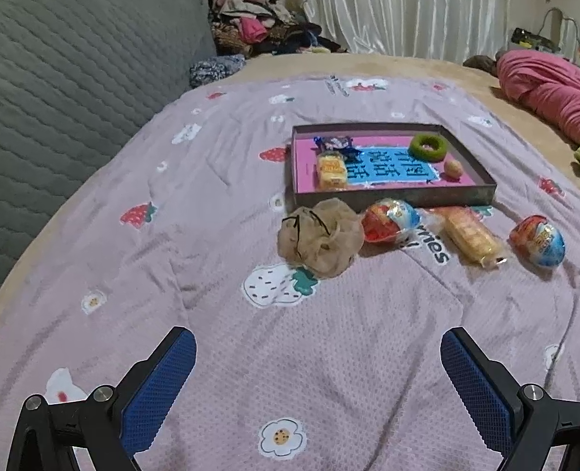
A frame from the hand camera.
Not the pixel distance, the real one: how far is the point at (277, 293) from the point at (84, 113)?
681 mm
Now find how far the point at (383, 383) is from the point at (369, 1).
2792 mm
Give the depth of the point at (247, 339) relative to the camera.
248 mm
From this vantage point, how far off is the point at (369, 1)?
1887 mm
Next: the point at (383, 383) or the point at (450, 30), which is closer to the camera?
The point at (383, 383)
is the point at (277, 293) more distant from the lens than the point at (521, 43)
No
